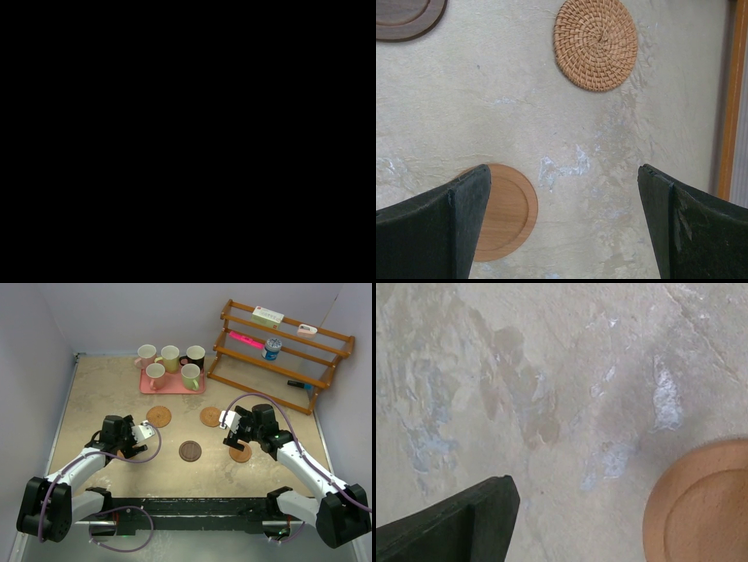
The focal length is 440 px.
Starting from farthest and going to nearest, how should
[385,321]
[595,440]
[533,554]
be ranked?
[385,321]
[533,554]
[595,440]

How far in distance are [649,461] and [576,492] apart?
1.73 inches

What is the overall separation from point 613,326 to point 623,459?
5.6 cm

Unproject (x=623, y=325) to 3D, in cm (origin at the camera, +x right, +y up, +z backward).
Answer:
(2.4, 3.8, -17.3)

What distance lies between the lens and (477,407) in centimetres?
23.7

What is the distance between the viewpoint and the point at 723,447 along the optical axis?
0.510 ft

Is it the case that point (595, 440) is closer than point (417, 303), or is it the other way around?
point (595, 440)

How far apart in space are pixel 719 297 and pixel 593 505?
0.108m

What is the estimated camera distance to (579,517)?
21.1 centimetres

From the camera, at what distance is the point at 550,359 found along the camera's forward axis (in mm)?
200

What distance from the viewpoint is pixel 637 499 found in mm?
188

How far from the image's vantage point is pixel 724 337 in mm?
148

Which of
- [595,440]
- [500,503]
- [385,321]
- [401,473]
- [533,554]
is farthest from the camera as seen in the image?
[401,473]

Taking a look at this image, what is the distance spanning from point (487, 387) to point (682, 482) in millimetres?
109

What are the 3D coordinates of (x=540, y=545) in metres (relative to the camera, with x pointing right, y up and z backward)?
(-0.010, -0.062, -0.233)

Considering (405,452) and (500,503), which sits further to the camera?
(405,452)

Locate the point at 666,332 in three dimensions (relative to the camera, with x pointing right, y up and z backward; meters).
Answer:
(0.039, 0.034, -0.162)

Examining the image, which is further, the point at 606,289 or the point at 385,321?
the point at 385,321

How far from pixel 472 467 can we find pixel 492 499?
0.114 meters

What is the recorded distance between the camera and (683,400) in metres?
0.164

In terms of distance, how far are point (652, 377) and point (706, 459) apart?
0.125ft

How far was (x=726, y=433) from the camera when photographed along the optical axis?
156 mm

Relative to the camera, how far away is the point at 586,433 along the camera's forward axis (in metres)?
0.197
